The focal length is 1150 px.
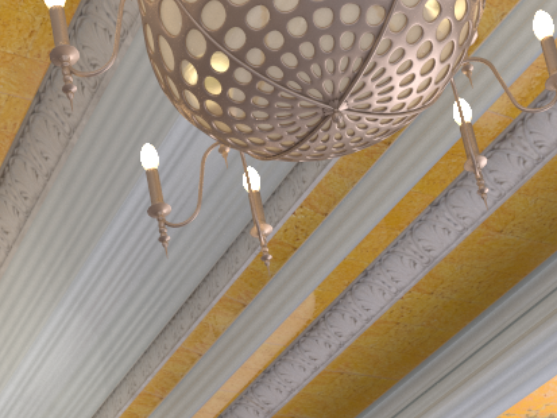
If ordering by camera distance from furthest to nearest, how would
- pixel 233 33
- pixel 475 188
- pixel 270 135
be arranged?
1. pixel 475 188
2. pixel 270 135
3. pixel 233 33

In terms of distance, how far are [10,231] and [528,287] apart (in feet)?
8.03

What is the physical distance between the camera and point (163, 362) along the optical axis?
5.68 meters

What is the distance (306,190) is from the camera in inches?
189

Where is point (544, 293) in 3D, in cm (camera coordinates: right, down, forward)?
(107, 33, 486)

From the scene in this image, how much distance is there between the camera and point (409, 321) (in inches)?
202

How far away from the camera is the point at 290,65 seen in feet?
7.85

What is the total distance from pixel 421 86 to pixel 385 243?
7.51ft

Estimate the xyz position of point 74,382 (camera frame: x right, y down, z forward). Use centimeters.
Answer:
(-109, 89, 626)

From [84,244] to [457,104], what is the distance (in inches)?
117

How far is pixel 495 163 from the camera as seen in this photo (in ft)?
14.6

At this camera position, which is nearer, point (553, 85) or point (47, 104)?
point (553, 85)

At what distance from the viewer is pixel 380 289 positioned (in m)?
4.95

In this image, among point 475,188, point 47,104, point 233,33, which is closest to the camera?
point 233,33

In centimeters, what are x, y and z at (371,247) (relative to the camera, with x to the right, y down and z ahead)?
(37, 15, 480)

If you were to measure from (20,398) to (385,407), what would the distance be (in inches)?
81.8

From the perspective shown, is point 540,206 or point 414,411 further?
point 414,411

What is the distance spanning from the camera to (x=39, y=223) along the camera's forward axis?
18.4ft

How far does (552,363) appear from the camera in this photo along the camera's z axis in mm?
4501

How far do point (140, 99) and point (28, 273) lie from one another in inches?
50.3

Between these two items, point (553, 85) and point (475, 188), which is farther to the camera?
point (475, 188)

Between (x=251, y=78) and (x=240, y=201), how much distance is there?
8.98 ft

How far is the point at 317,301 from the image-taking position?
16.6ft
